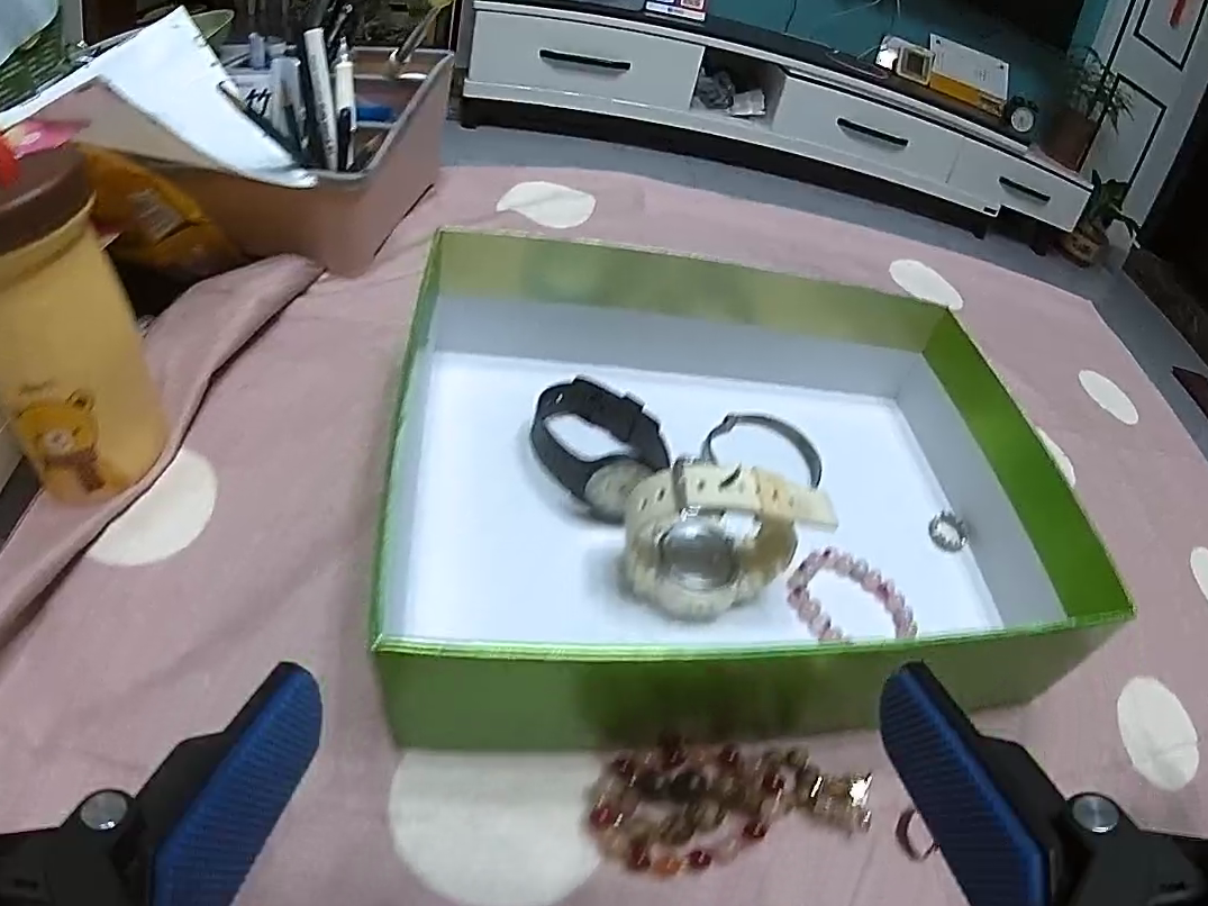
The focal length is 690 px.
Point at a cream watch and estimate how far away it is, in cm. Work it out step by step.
Position in the image: (688, 565)
Edges: (635, 595), (775, 473)
Size in pixels = √((775 − 635)² + (595 − 473)²) = 186 px
True size ≈ 6.9 cm
Distance = focal length × true size ÷ size in pixels = 690 × 6.9 ÷ 186 = 25.6 cm
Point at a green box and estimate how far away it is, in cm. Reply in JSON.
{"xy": [457, 692], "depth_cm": 17.4}
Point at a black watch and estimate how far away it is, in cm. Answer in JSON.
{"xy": [600, 485], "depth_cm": 27.2}
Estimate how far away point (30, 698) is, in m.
0.179
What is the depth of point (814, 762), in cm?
22.8
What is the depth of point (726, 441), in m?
0.336
